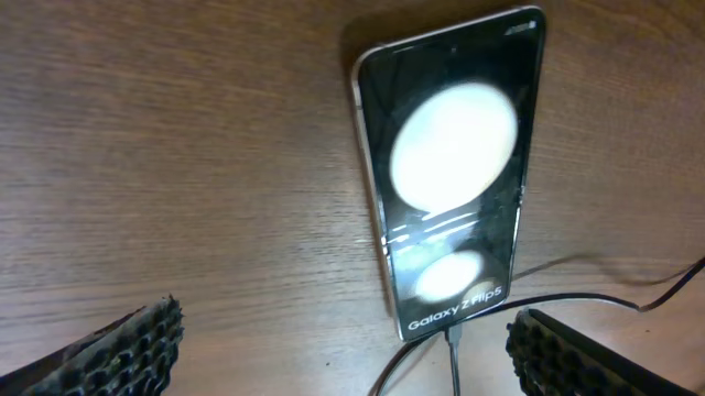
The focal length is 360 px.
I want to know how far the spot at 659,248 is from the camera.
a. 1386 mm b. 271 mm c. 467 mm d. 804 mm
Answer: b
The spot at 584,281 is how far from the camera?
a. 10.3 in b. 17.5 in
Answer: a
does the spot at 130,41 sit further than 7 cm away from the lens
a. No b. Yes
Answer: b
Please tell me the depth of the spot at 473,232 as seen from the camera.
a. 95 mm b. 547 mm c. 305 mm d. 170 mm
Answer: d
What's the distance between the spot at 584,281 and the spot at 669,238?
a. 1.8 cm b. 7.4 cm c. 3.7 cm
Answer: b
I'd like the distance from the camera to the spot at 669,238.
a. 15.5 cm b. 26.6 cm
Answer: b
